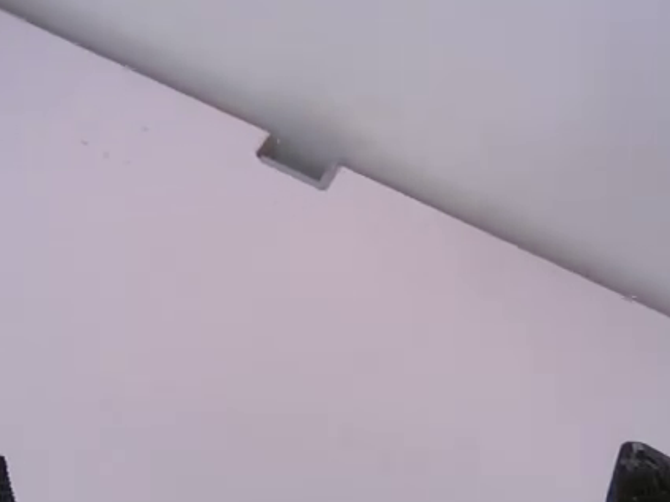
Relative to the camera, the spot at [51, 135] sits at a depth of 482mm.
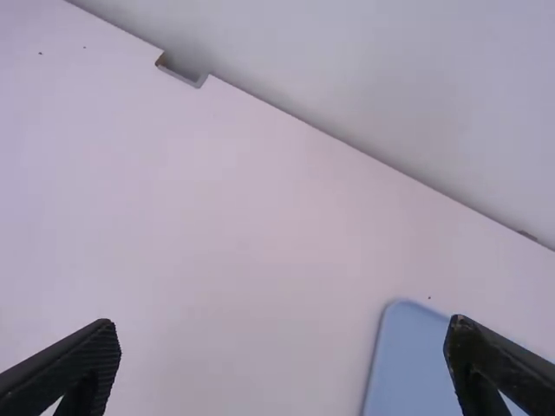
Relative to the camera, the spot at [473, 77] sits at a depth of 369mm.
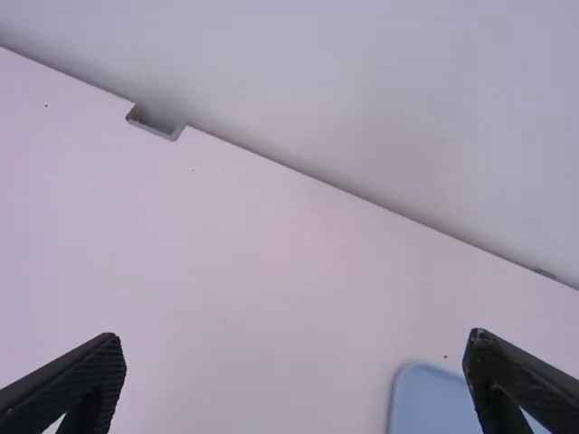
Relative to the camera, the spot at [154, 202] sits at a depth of 382mm.
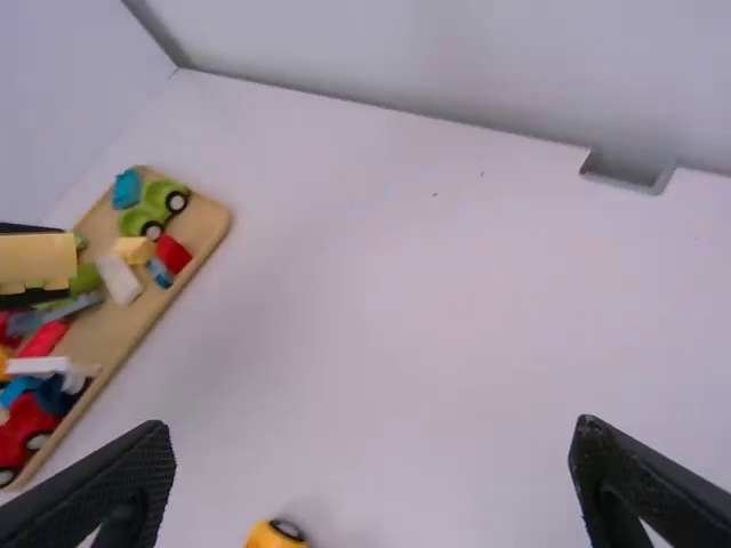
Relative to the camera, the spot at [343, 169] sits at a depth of 499mm.
